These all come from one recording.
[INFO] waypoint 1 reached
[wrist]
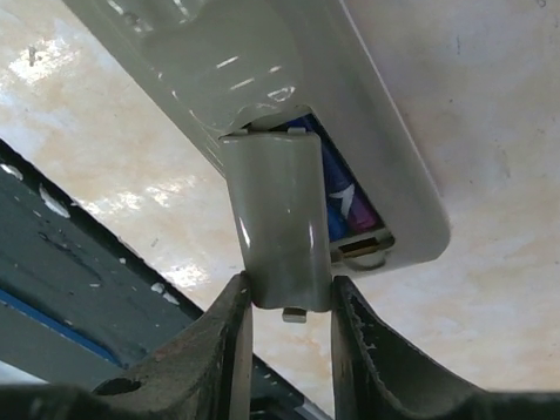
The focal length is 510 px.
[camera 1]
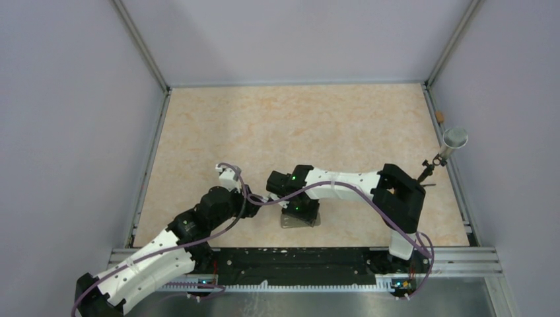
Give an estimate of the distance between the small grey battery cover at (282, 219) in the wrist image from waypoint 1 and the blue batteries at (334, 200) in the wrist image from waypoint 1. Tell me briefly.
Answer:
About 0.016 m.
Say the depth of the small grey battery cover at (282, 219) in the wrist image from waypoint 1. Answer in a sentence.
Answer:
It's about 0.129 m away.
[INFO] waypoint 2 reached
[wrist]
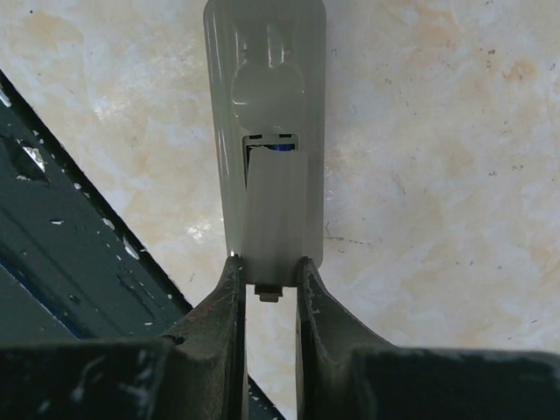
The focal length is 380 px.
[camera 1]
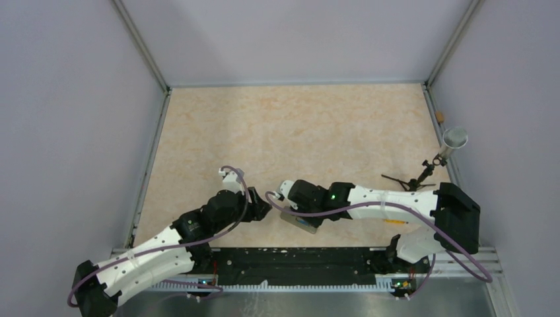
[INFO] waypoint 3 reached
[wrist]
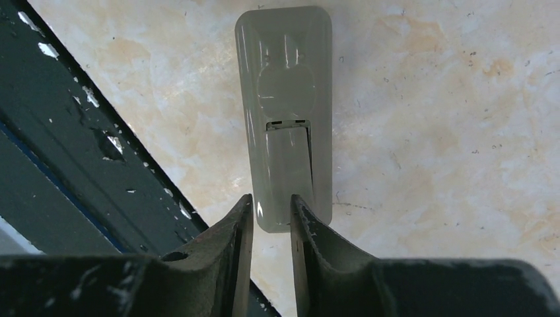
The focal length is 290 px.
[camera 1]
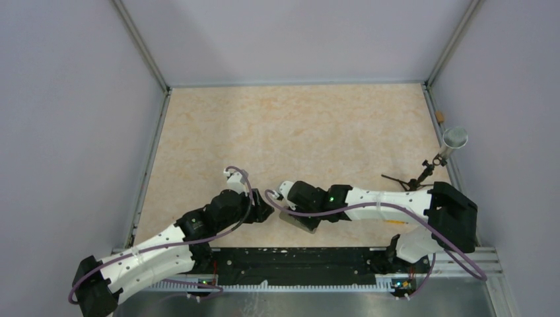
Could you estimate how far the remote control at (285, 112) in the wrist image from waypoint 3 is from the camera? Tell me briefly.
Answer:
Depth: 0.152 m.
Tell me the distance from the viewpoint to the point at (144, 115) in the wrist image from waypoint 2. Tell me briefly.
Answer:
Roughly 0.178 m from the viewpoint.
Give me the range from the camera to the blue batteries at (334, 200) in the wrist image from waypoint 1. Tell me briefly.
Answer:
0.135 m or so.
